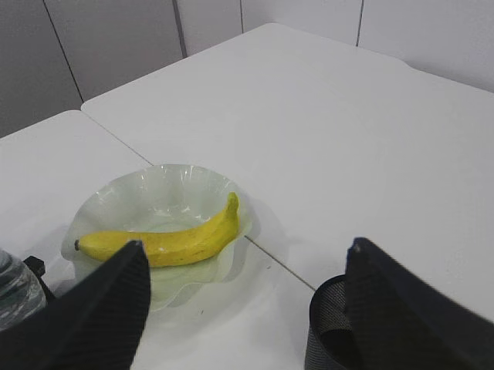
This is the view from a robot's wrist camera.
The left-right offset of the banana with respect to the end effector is 0.060m left.
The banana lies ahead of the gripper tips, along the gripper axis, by 0.275m.
